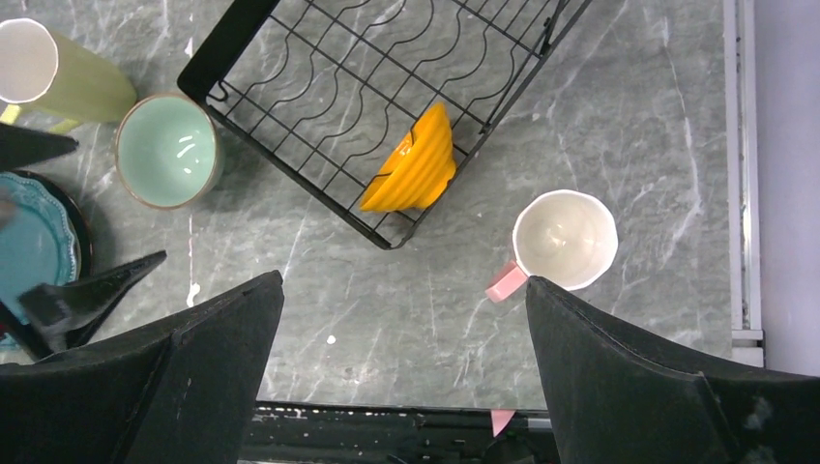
The dish rack at pixel (317, 74) must be brought in line with the gripper. Does it move left or right in the image?

right

Is the pink mug positioned on the right or on the left of the pale green bowl at pixel (169, 155), as seen in the image?

right

